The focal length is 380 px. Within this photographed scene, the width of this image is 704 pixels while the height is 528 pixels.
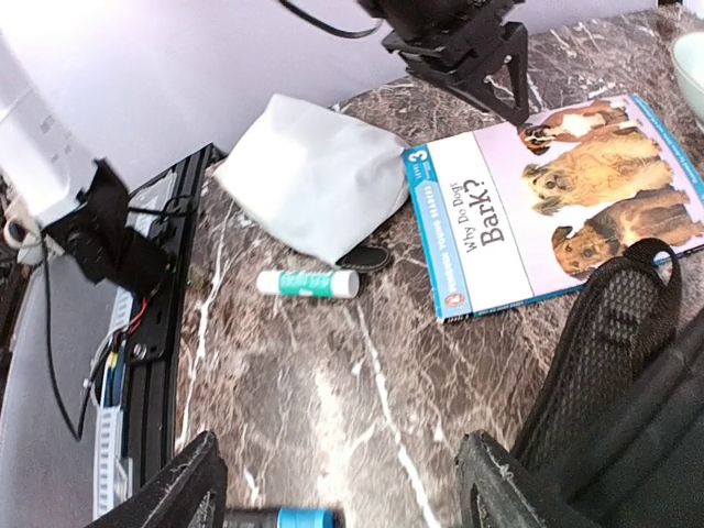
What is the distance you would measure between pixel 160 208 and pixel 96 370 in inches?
9.04

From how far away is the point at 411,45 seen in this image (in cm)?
21.4

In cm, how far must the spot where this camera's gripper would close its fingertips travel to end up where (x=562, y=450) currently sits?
13.9

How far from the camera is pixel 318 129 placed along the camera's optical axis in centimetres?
31.9

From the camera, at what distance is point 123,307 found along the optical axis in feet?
1.300

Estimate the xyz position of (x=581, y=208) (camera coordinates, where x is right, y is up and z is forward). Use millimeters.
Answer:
(166, 39, 223)

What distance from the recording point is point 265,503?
0.728ft

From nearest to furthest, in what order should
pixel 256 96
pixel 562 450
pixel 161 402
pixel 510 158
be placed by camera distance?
1. pixel 562 450
2. pixel 510 158
3. pixel 161 402
4. pixel 256 96

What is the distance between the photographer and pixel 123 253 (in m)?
0.320

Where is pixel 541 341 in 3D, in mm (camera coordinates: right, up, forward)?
(122, -47, 205)

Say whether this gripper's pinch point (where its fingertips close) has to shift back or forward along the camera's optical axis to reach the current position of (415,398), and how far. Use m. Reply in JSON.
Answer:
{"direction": "forward", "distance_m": 0.128}

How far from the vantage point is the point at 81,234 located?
26.8 cm

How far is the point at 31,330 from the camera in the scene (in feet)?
1.673

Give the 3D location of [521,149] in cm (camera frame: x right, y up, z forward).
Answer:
(14.0, 9.0, 26.2)

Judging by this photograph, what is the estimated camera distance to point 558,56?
1.032 feet

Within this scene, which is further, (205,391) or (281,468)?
(205,391)

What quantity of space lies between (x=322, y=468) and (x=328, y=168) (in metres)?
0.220

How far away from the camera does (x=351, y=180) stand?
0.281 m

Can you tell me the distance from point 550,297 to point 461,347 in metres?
0.066

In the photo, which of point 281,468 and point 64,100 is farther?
point 64,100

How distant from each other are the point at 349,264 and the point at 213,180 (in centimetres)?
25.3

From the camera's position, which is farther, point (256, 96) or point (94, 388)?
point (256, 96)

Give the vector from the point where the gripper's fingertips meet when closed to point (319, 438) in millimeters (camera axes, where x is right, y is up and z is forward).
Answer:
(-15, -64, 140)

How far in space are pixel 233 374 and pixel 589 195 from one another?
0.303m

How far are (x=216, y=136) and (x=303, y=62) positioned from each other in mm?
169

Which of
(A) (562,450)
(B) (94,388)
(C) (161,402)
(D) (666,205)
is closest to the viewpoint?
(A) (562,450)

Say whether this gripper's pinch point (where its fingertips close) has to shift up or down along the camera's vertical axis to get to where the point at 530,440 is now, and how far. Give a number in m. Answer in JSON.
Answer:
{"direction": "down", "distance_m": 0.044}
